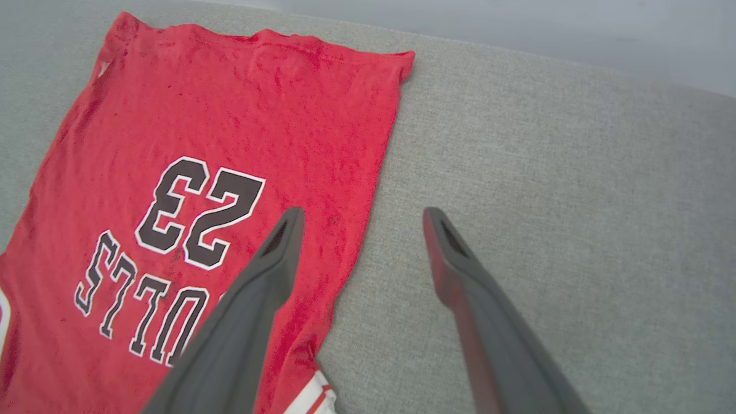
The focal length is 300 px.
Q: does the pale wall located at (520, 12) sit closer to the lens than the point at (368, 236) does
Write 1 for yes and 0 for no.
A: 0
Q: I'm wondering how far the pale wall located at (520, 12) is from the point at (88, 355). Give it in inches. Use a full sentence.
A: Measured in 3D, the distance from the point at (88, 355) to the pale wall located at (520, 12) is 23.2 inches.
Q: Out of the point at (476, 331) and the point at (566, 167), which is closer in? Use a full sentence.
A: Between the point at (476, 331) and the point at (566, 167), the one that comes first in depth is the point at (476, 331).
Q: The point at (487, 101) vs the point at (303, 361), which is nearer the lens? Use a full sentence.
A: Between the point at (487, 101) and the point at (303, 361), the one that comes first in depth is the point at (303, 361).
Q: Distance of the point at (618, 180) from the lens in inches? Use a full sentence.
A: The camera sees the point at (618, 180) at a depth of 8.9 inches.
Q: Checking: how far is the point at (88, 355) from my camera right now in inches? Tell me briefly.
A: The point at (88, 355) is at a depth of 9.1 inches.
